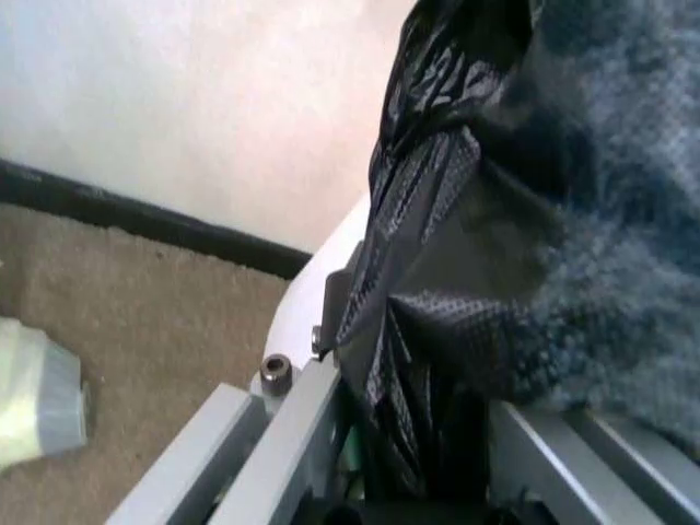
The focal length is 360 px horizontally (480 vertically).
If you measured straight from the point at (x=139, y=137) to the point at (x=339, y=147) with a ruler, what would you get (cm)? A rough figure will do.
Approx. 22 cm

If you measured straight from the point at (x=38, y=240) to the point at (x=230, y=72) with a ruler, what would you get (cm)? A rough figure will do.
Approx. 29 cm

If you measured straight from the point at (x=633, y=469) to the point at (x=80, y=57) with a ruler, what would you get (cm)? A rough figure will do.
Approx. 43 cm

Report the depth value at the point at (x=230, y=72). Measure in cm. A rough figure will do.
Approx. 34 cm

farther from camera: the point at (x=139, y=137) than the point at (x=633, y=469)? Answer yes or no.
Yes

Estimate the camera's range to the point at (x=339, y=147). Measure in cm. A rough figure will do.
Approx. 40 cm

